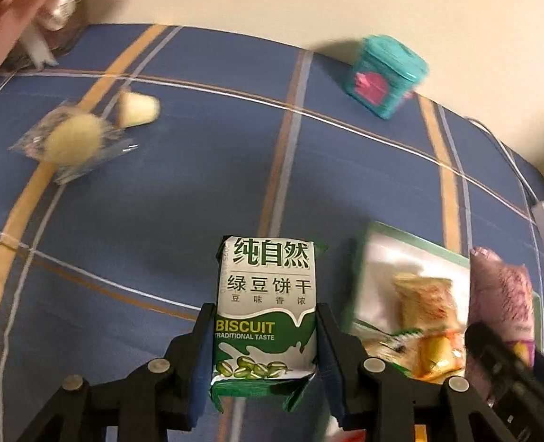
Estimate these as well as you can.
| depth order the teal toy house at pixel x=385, y=75 vs the green-rimmed snack box at pixel x=413, y=251 - farther | The teal toy house. |
| the teal toy house at pixel x=385, y=75 to the green-rimmed snack box at pixel x=413, y=251 straight line | 20.3 cm. |
| larger camera distance the wrapped yellow cake at pixel x=75, y=139 or the small jelly cup at pixel x=138, y=109 | The small jelly cup. |
| 3D dist the wrapped yellow cake at pixel x=75, y=139 to the point at x=235, y=110 | 16.2 cm. |
| more distant of the point at x=359, y=186 / the point at x=407, y=348 | The point at x=359, y=186. |
| distance camera to the point at x=396, y=294 | 23.7 cm. |
| the point at x=235, y=110 depth estimate | 28.9 cm. |
| point-to-point distance the small jelly cup at pixel x=138, y=109–the point at x=465, y=48 | 45.5 cm. |
